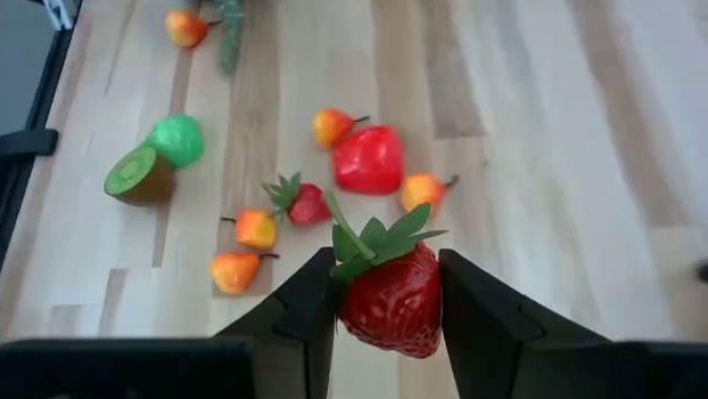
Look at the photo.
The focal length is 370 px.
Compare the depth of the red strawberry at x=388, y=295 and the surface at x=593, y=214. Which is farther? The surface at x=593, y=214.
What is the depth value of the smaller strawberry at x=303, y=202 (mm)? 263mm.
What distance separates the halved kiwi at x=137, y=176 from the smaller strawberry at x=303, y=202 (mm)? 129mm.
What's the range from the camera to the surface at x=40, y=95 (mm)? 363mm.
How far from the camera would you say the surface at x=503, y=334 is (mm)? 65mm.
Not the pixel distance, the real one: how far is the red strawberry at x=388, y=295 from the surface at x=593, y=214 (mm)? 238mm.
